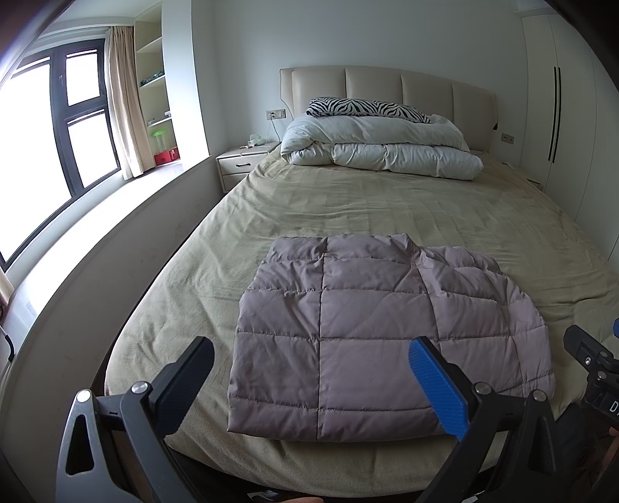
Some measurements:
> what is distance of the nightstand at (241, 162) to the camera
I need it in millimeters.
1667 millimetres
> Does the photo show a quilted mauve jacket?
yes
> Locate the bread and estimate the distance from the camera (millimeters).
I can't see the bread here.
> Say the depth of the surface at (480, 344). I need it in millimeters.
216 millimetres
> Give me the depth of the bed at (348, 201). I need it in millimeters.
704 millimetres
> From the viewpoint of this shot, is the surface at (313, 81) under 2000 millimetres away?
yes
